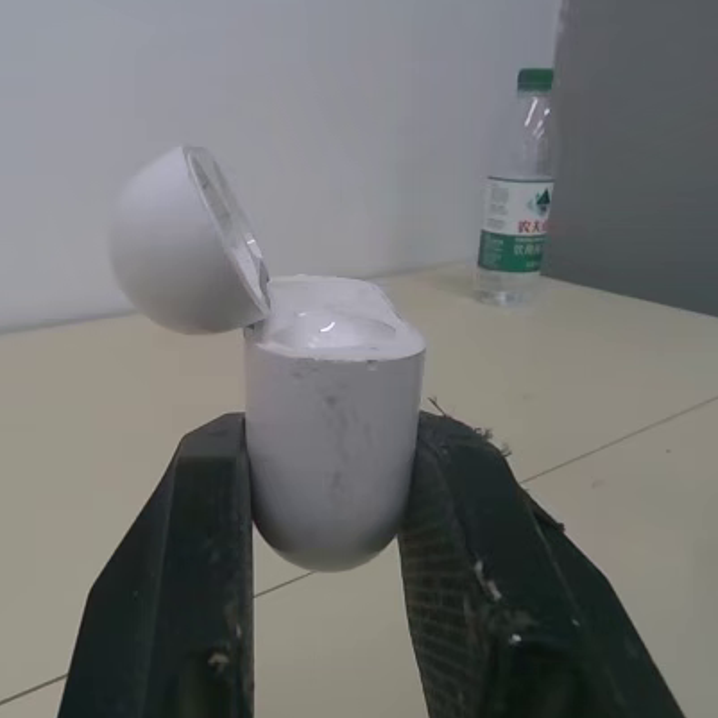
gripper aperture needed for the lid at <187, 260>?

1.6cm or so.

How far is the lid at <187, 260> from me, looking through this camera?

The depth is 7.4cm.

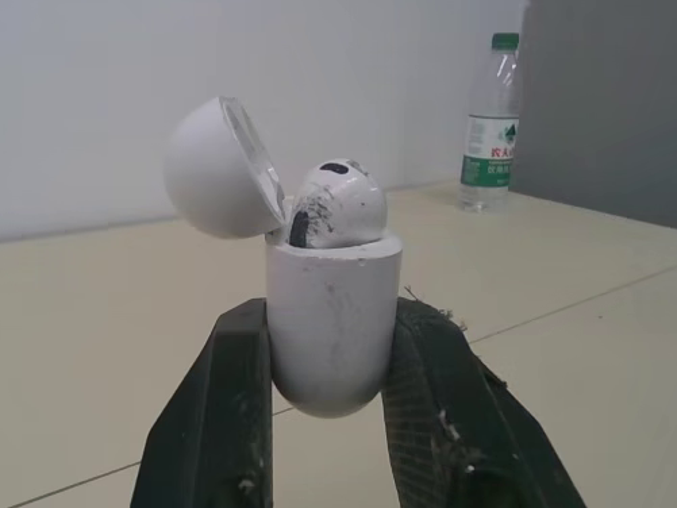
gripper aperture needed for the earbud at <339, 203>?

1.4cm or so.

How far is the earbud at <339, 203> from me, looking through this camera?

The depth is 7.7cm.

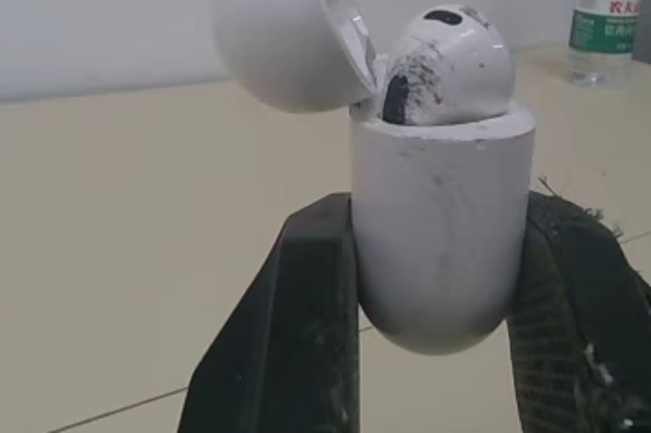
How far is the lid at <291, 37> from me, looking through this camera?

The depth is 7.3cm.

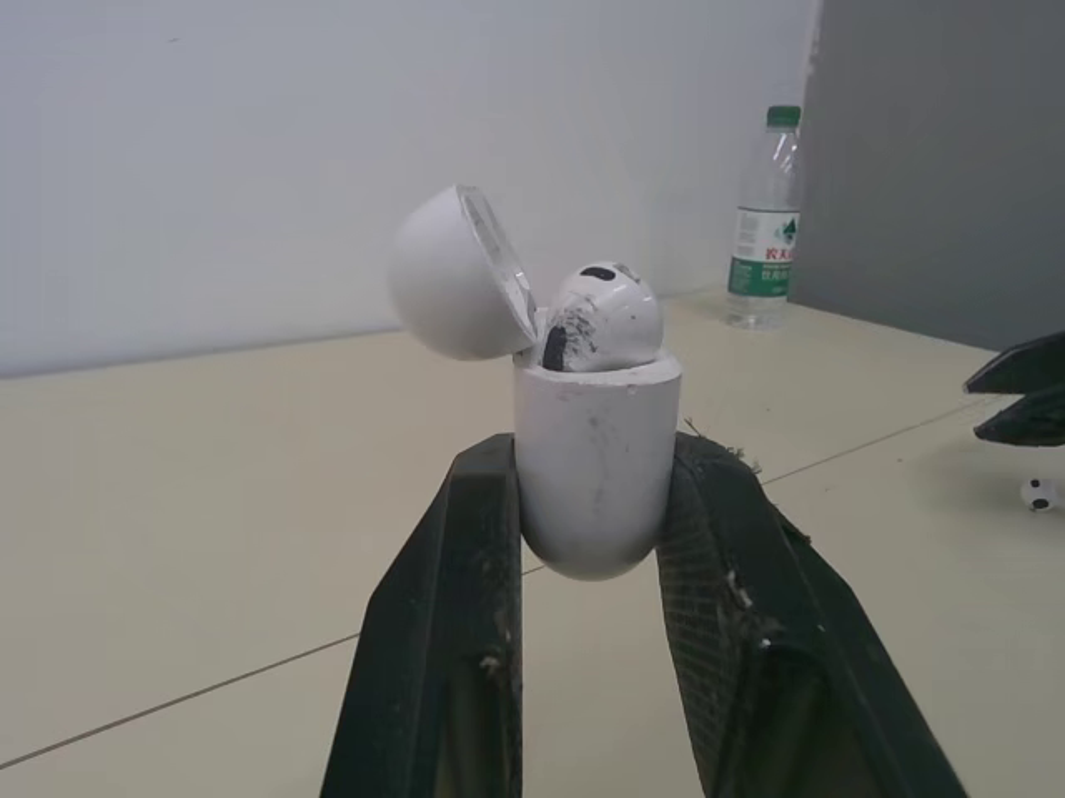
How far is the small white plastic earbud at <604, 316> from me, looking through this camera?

The depth is 7.6cm.

